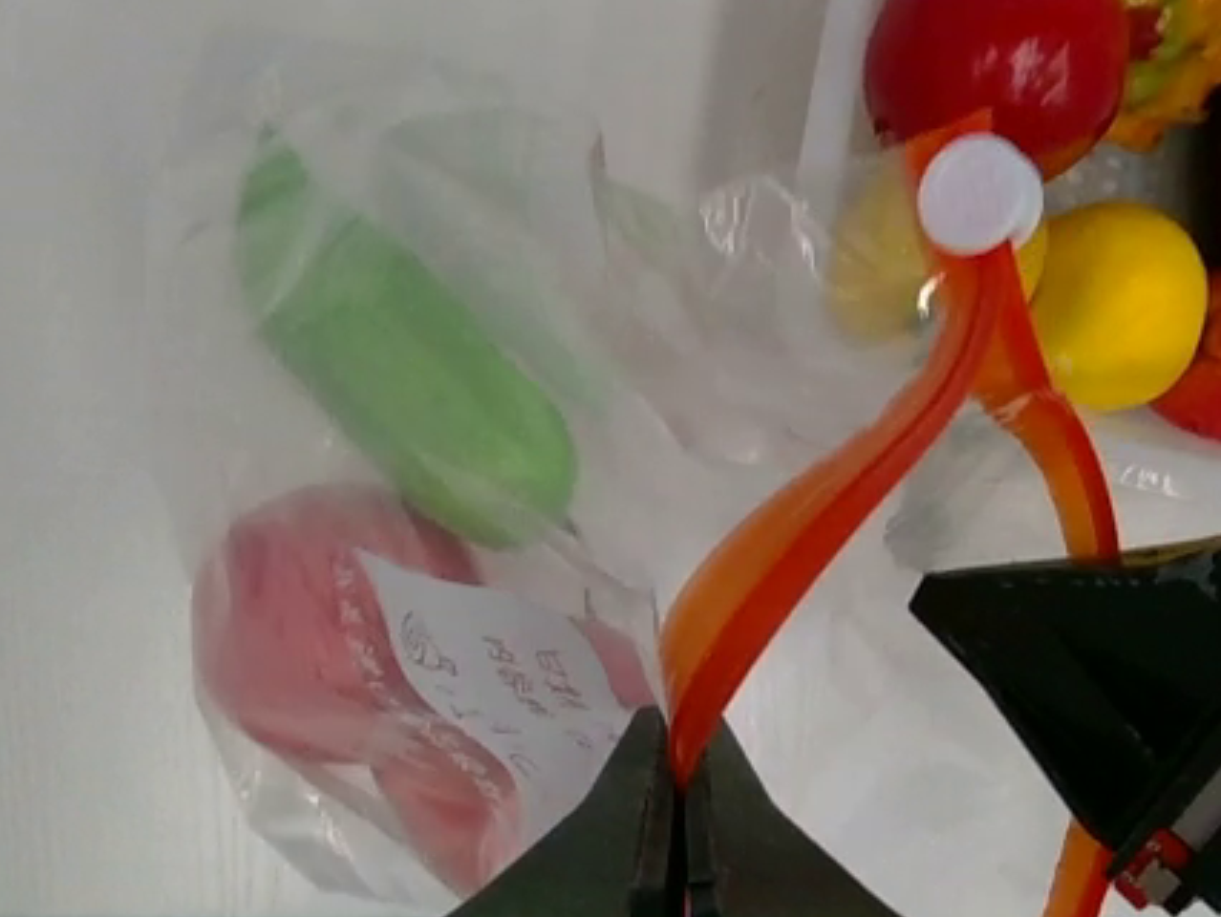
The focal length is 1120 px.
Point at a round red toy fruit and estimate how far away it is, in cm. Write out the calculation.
Pixel: (1007, 21)
Endpoints: (881, 10), (1124, 67)
Size in the image = sqrt((1124 - 881)^2 + (67 - 10)^2) = 250 px
True size: about 7.2 cm
Depth = focal length * true size / size in the image = 1120 * 7.2 / 250 = 32.3 cm
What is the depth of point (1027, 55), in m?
0.309
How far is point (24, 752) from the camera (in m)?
0.420
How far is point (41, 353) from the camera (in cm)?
40.7
